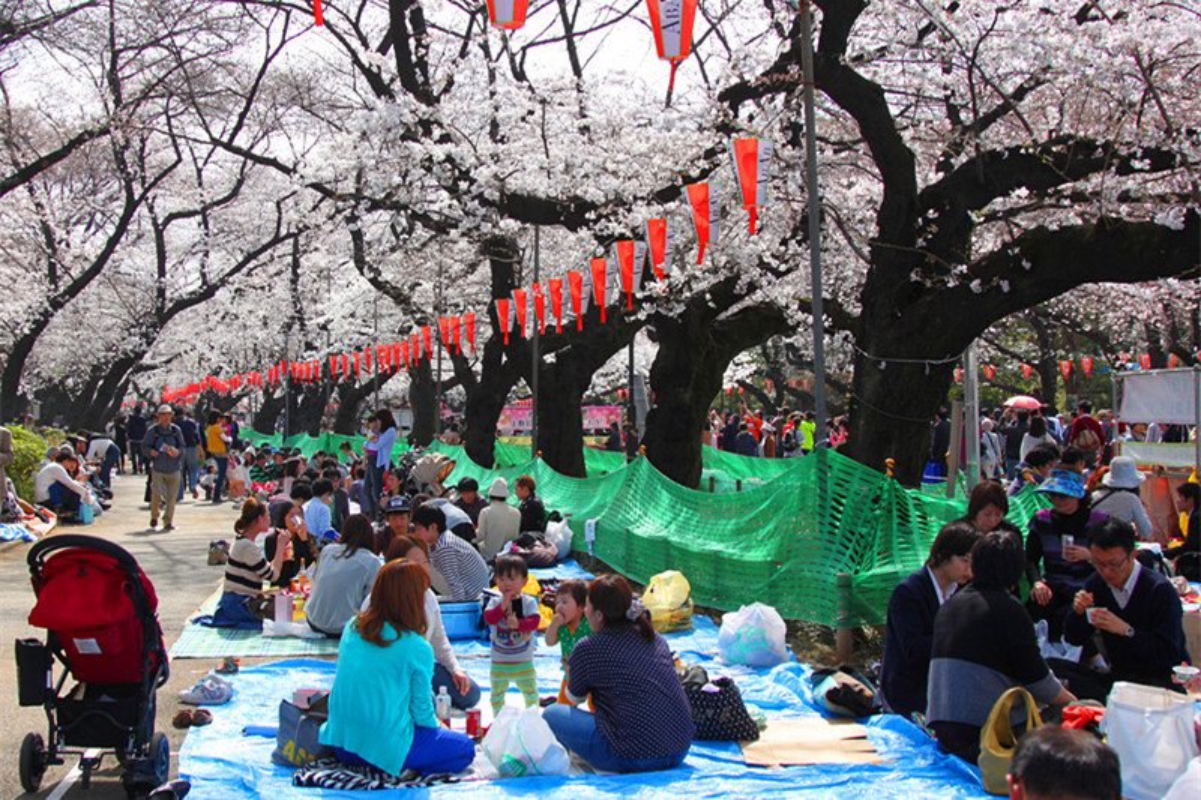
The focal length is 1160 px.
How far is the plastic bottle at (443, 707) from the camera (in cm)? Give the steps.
Edges: (443, 685), (443, 727)
Real span: about 23.3 cm
Apparent span = 727 - 685 = 42 px
Distance from the camera = focal length * real span / apparent span = 1160 * 23.3 / 42 = 643.5 cm
